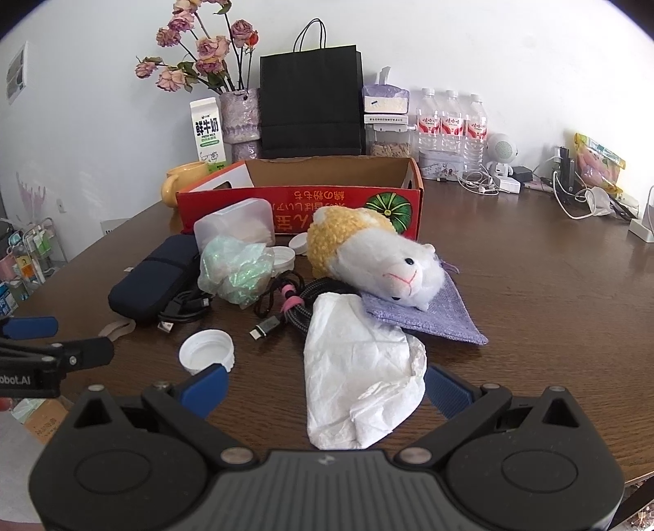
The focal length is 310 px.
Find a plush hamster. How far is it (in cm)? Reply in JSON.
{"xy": [357, 248], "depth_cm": 21.7}
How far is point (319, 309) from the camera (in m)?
0.207
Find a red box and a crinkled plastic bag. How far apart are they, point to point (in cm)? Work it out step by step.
Red box: at (301, 194), depth ≈ 33.5 cm
Crinkled plastic bag: at (235, 268), depth ≈ 23.5 cm
Difference across the image ≈ 10.3 cm
Depth difference = 33.5 - 23.5 = 10.0 cm
Distance = sqrt(difference across the image^2 + depth difference^2) = sqrt(10.3^2 + 10.0^2) = 14.4 cm
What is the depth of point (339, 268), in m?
0.227
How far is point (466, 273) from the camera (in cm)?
29.8
